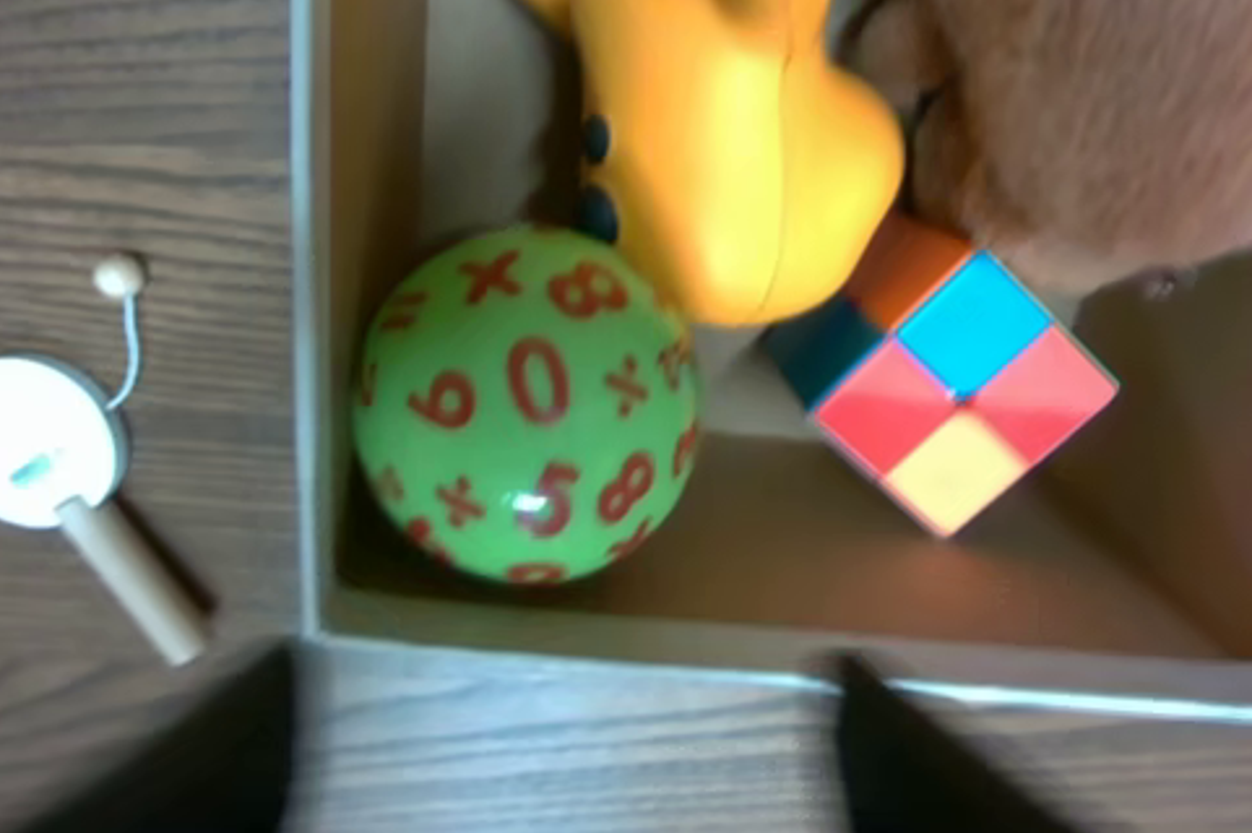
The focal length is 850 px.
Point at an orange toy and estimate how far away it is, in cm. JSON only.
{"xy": [745, 152], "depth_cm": 15.6}
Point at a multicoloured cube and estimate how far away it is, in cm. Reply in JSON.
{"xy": [943, 378], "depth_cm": 18.2}
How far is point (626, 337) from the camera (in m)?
0.148
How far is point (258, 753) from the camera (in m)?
0.074
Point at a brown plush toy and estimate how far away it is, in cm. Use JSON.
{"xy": [1146, 48], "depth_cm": 13.1}
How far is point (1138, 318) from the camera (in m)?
0.207
